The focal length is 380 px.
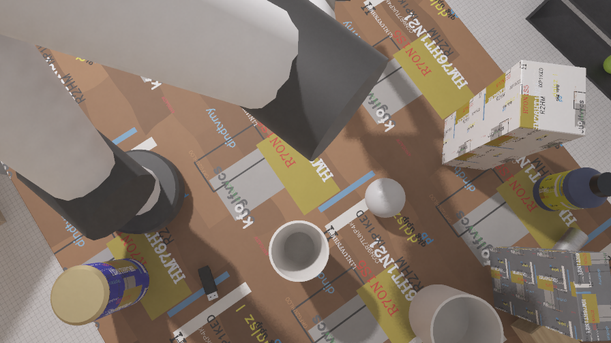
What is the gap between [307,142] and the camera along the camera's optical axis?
249 millimetres

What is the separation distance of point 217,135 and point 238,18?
38.6 cm

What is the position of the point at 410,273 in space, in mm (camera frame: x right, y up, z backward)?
(153, -149, -548)

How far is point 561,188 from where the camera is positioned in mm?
506

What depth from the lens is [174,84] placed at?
8.70 inches

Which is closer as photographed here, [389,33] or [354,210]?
[354,210]

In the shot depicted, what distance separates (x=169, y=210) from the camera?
0.524m

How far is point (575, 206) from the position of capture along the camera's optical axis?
50.1cm

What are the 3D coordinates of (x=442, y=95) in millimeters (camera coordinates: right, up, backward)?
(217, 120, -592)

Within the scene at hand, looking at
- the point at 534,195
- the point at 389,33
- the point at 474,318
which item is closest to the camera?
the point at 474,318

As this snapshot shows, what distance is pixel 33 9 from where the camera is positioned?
155mm

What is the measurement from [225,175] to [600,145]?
4.737ft

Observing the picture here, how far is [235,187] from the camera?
1.852 ft

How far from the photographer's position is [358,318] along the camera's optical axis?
537mm

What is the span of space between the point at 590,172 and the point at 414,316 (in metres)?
0.295

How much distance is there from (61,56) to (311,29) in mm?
536

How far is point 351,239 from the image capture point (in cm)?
55.4

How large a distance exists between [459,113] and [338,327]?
348 millimetres

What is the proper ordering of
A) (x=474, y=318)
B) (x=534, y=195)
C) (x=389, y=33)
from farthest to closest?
(x=389, y=33), (x=534, y=195), (x=474, y=318)

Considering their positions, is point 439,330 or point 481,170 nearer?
point 439,330

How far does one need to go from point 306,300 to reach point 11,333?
1.246m

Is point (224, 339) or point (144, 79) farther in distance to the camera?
point (144, 79)

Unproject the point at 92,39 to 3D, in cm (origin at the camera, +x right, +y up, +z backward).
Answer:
(-9.9, 6.1, -17.4)
